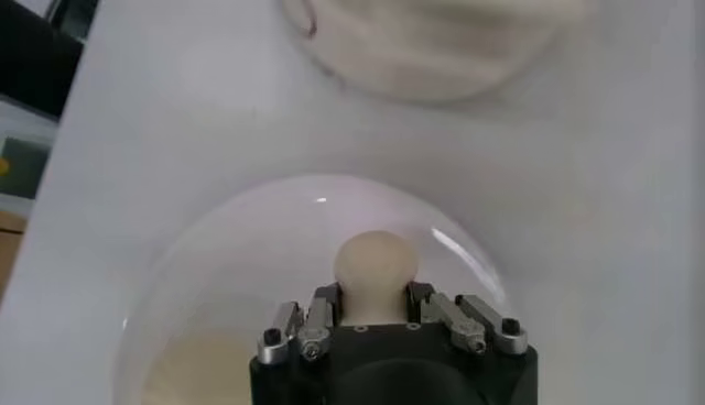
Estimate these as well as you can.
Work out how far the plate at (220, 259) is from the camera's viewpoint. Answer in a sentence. The estimated depth of the plate at (220, 259) from the camera is 290 mm.
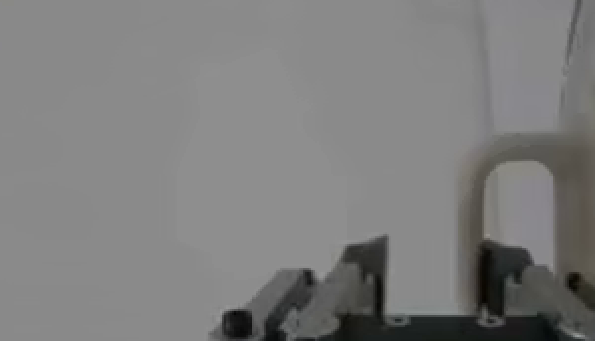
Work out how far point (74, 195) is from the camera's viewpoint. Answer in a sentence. The estimated depth of point (74, 195) from the camera is 565 mm.
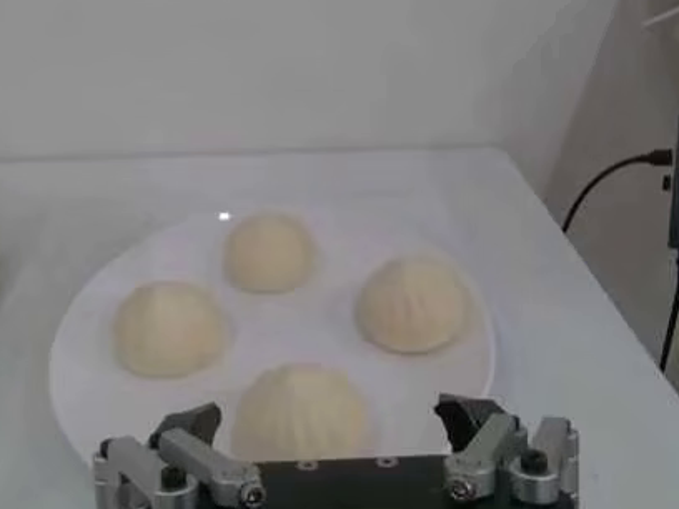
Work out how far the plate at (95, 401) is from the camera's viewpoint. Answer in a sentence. The estimated depth of the plate at (95, 401) from the camera is 336 mm.
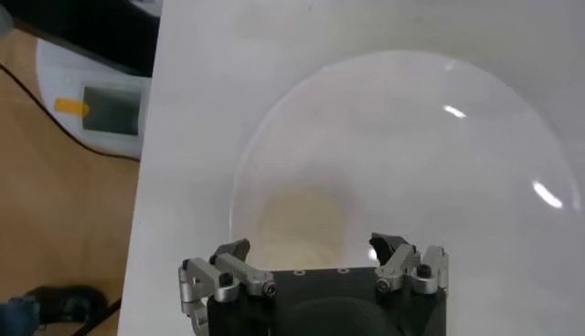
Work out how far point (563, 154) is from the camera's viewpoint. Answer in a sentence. The estimated depth of point (563, 154) from the camera is 295 mm.
